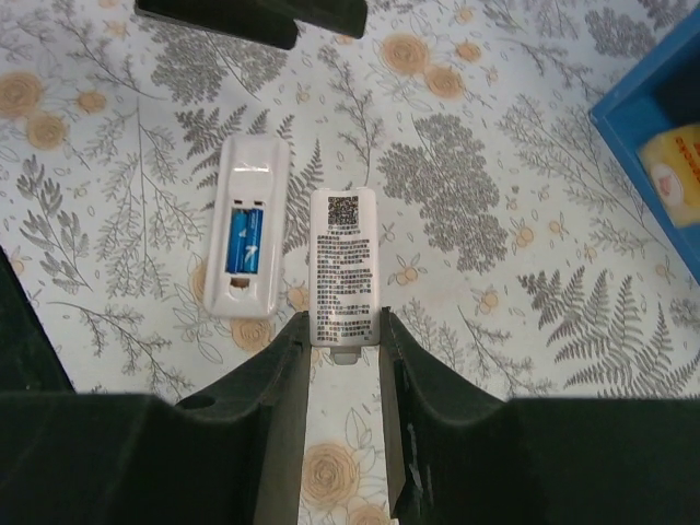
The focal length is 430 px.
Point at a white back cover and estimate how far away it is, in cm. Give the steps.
Pixel: (345, 257)
Opposite edges: (345, 191), (345, 346)
Size in pixels = 346 − 191 = 155 px
Real size ≈ 5.3 cm
Distance from the camera = focal length × real size ÷ size in pixels = 430 × 5.3 ÷ 155 = 14.7 cm
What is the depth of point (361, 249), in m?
0.14
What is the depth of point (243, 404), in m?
0.07
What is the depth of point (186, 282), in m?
0.30
